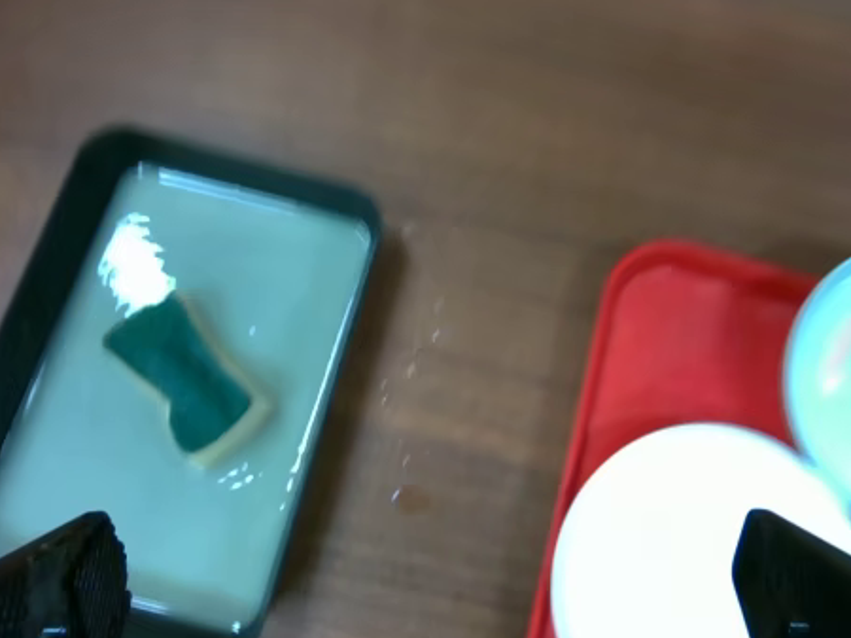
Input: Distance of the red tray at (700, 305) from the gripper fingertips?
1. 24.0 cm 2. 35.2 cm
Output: 2
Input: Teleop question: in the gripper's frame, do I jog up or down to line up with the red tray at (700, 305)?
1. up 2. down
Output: 2
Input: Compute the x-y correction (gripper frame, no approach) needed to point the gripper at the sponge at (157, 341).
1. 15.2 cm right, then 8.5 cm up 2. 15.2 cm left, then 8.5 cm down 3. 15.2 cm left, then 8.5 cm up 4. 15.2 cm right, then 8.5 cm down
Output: 2
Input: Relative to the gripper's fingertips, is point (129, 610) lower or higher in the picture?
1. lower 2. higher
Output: 1
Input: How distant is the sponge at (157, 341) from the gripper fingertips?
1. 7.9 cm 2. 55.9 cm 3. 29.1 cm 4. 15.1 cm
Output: 3
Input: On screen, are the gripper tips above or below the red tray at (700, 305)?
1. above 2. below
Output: 2
